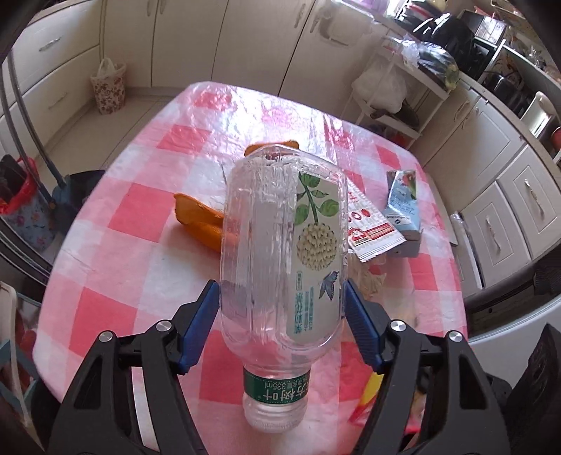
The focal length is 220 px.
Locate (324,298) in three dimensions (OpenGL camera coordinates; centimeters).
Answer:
(2.0, -3.2, -9.1)

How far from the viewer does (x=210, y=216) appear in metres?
0.163

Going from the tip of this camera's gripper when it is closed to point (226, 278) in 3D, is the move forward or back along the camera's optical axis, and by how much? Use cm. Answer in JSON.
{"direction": "back", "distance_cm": 2.7}

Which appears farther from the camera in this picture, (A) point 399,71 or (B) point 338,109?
(B) point 338,109

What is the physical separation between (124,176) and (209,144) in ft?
0.353

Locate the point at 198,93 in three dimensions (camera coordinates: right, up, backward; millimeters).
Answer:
(-135, 224, -295)

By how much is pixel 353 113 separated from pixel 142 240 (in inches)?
41.91

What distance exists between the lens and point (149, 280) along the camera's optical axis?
0.141 meters

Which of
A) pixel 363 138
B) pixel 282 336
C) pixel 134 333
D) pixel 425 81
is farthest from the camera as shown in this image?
pixel 425 81

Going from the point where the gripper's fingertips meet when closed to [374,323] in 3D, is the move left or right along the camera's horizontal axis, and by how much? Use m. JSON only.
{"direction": "right", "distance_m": 0.039}

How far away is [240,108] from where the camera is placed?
299mm

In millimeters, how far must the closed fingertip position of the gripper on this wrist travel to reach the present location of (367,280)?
91

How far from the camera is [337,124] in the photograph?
35.8 centimetres

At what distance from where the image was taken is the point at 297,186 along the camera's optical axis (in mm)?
94

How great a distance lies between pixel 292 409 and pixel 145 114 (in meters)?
1.268

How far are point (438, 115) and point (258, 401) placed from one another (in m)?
1.227

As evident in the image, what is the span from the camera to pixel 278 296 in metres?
0.085

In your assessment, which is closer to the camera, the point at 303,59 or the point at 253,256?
the point at 253,256

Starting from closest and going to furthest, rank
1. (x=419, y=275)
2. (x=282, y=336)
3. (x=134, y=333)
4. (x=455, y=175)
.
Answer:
(x=282, y=336) < (x=134, y=333) < (x=419, y=275) < (x=455, y=175)

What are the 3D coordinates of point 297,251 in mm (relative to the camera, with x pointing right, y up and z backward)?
(8, -10, -89)

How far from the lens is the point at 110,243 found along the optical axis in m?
0.141

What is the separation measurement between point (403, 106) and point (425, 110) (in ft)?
0.526

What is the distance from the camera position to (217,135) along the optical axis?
251 mm

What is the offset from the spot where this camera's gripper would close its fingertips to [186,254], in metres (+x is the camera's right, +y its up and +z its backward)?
(-0.075, 0.012, -0.032)

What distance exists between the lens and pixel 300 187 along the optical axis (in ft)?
0.311

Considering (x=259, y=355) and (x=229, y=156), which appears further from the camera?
(x=229, y=156)

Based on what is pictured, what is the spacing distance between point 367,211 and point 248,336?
15.9 cm
